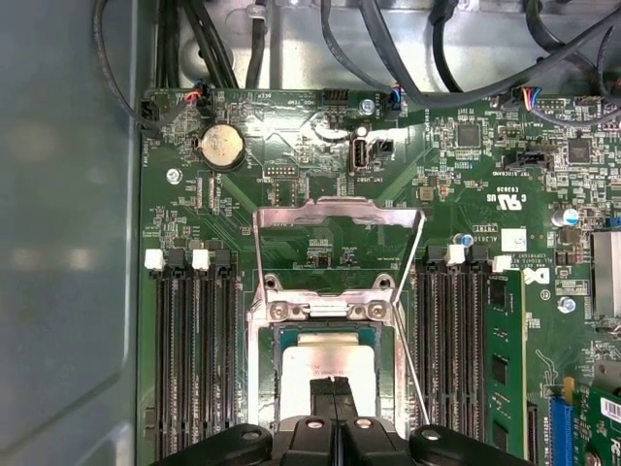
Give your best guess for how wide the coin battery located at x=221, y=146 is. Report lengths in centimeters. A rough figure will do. Best guess: 2 cm.
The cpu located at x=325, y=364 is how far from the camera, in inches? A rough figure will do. Depth: 7 in.
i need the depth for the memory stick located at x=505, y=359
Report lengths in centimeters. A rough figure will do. The depth is 17 cm.
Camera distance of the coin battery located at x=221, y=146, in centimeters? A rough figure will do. Depth: 18 cm.
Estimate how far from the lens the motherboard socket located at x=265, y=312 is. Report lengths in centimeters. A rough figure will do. It's roughly 18 cm from the lens.
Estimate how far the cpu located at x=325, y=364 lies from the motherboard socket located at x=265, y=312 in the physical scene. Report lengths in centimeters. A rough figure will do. My estimate is 4 cm.
